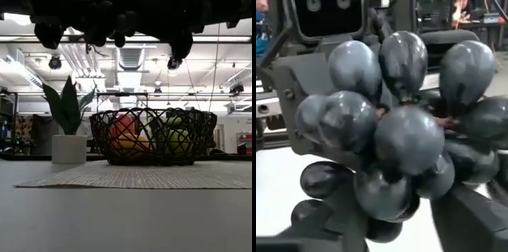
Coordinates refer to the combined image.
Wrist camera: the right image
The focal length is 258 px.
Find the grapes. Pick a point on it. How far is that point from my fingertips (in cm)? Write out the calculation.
Where the fingertips would meet: pixel (404, 183), depth ≈ 10.9 cm
Grapes: pixel (405, 133), depth ≈ 7.7 cm
Forward = object depth − fingertip depth = 7.7 − 10.9 = -3.2 cm
Right of the fingertips ≈ -0.3 cm
Down from the fingertips ≈ -2.0 cm
Straight-line distance = √(forward² + right² + down²) = √((-3.2)² + (-0.3)² + (-2.0)²) = 3.8 cm
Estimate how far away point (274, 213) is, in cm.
37.7
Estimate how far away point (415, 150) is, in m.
0.076
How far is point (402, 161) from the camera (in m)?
0.078
